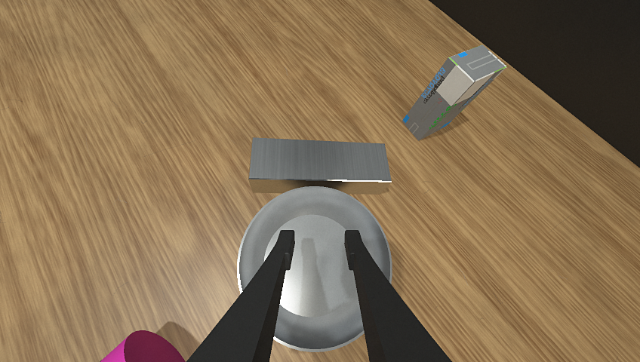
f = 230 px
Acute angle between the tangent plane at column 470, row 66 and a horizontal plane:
0°
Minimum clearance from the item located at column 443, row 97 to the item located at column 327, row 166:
6 centimeters
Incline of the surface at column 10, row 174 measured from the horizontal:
0°
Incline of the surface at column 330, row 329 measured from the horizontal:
58°
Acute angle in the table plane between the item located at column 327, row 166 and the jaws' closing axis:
2°
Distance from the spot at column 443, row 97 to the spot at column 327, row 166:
13 centimeters
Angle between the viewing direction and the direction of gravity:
25°
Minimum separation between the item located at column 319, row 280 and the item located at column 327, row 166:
1 centimeter
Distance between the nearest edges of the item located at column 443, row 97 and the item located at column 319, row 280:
13 centimeters
